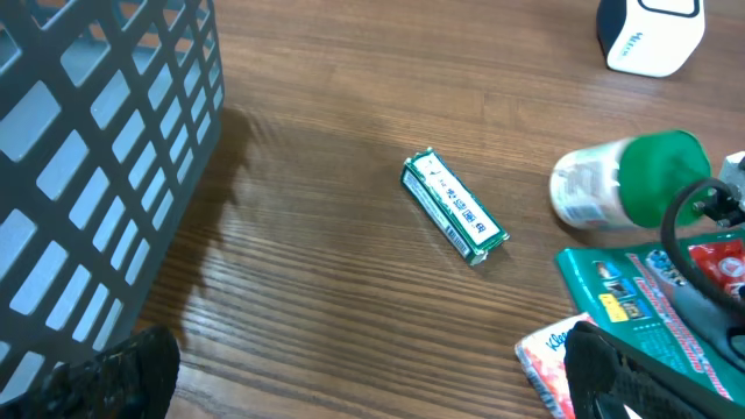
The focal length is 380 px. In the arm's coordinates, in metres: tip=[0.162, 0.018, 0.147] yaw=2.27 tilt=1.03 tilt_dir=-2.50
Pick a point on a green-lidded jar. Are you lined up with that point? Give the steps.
Green-lidded jar: at (619, 179)
Where the gripper would land if lowered vertically: (345, 408)
Gap right in the picture: about 0.179 m
Gap up in the picture: about 0.135 m
Picture right, in the arm's axes = (cos(yaw), sin(yaw)) = (cos(2.27), sin(2.27)) = (-0.644, 0.765)
Picture up, in the arm's axes = (-sin(yaw), cos(yaw)) = (-0.765, -0.644)
Move = gap right * picture right + gap up * picture up = 0.179 * (-0.644, 0.765) + 0.135 * (-0.765, -0.644) = (-0.219, 0.050) m
Goal = tip + move = (0.162, 0.018) + (-0.219, 0.050) = (-0.057, 0.068) m
Distance to move = sqrt((-0.219)^2 + 0.050^2) = 0.225 m
Lined up (within 0.02 m)? 0.225 >= 0.02, so no
